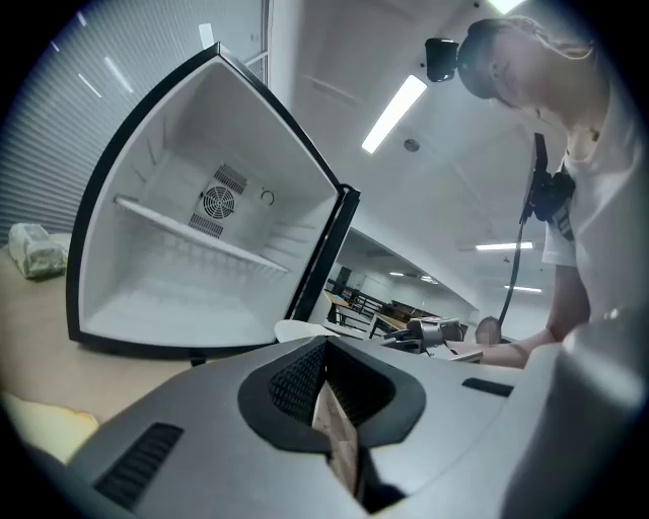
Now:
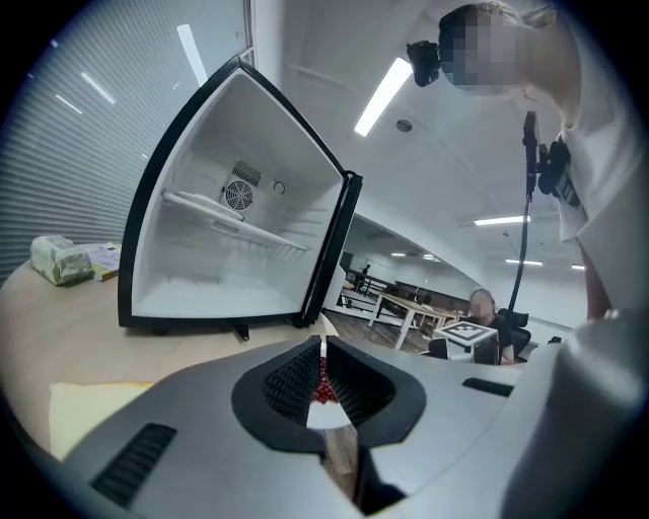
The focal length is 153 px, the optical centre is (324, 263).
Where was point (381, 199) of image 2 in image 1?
[383, 218]
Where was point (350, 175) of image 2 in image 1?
[346, 190]
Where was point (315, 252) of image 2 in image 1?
[297, 275]
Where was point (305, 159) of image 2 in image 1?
[295, 167]
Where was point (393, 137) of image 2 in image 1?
[400, 156]
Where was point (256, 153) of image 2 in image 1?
[243, 157]
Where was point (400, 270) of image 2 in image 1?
[397, 289]
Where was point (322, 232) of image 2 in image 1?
[308, 253]
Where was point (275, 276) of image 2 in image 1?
[252, 296]
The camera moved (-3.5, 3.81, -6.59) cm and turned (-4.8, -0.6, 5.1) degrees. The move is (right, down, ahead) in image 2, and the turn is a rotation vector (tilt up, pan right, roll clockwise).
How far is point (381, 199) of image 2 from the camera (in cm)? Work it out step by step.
Match in image 1: (383, 218)
Lens distortion: small
Without the rotation = (383, 218) rotated by (4.8, 0.6, -5.1) degrees = (382, 198)
Disparity in x = 382 − 381 = 1 px, too small to triangulate
Depth ≈ 308.1 cm
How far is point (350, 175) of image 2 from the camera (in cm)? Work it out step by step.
Match in image 1: (346, 190)
Lens distortion: too large to triangulate
Depth ≈ 43.1 cm
